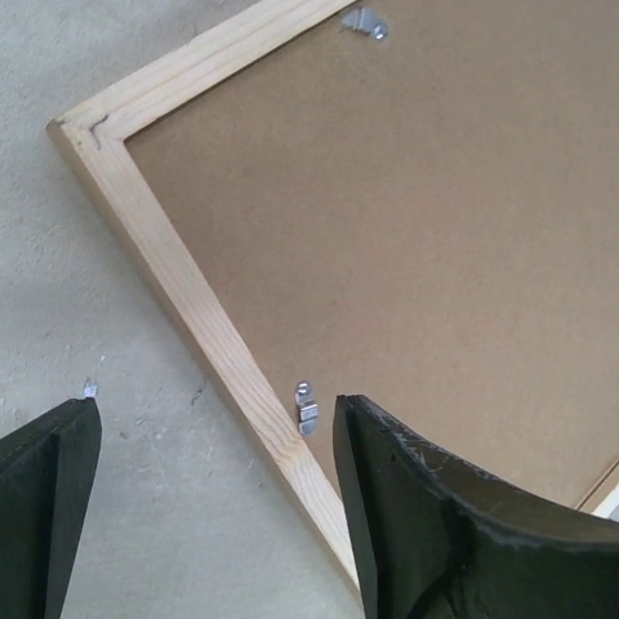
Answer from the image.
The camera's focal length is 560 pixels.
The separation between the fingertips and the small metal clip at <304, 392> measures 87mm.
